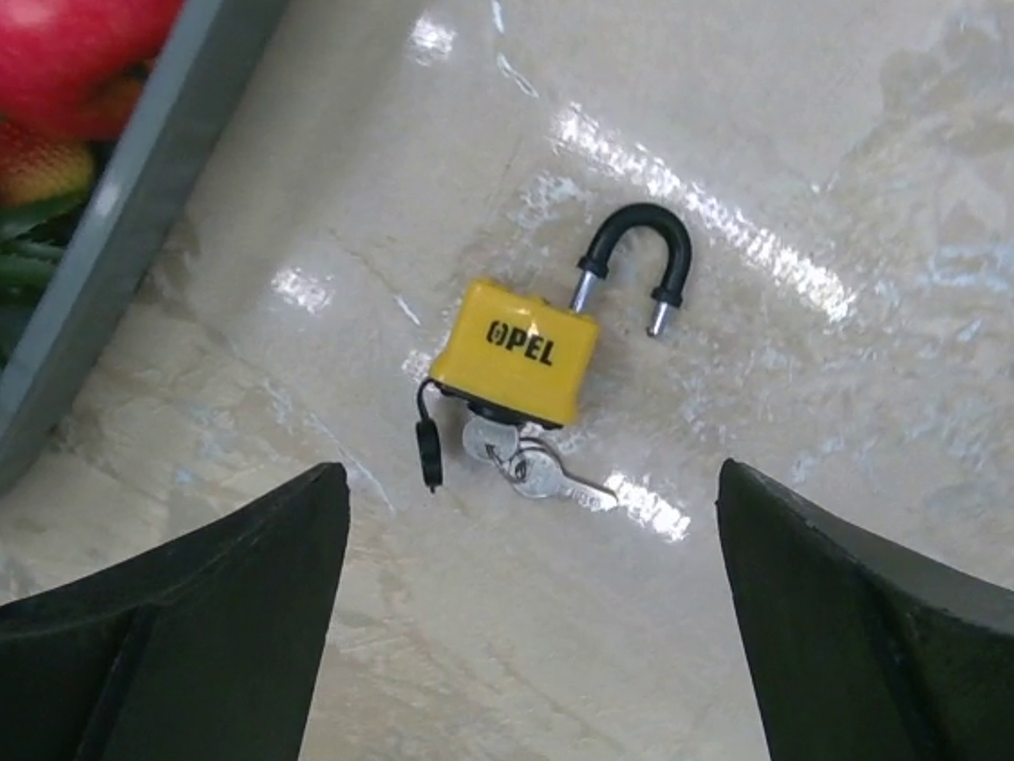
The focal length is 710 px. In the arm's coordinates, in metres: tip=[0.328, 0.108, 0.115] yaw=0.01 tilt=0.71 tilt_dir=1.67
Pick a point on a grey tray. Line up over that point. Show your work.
Grey tray: at (232, 9)
Spot straight below the gripper: (553, 408)
Offset right in the picture ≈ -0.081 m
Offset up in the picture ≈ 0.110 m
Picture right, in the arm's axes = (cos(yaw), sin(yaw)) = (cos(0.01), sin(0.01)) = (1.000, 0.010)
Picture up, in the arm's axes = (-sin(yaw), cos(yaw)) = (-0.010, 1.000)
Move = offset right * picture right + offset up * picture up = -0.081 * (1.000, 0.010) + 0.110 * (-0.010, 1.000) = (-0.082, 0.109) m
Goal = tip + move = (0.328, 0.108) + (-0.082, 0.109) = (0.246, 0.217) m
Length of the move = sqrt((-0.082)^2 + 0.109^2) = 0.136 m
Lined up to begin with (within 0.02 m)? 0.136 >= 0.02, so no
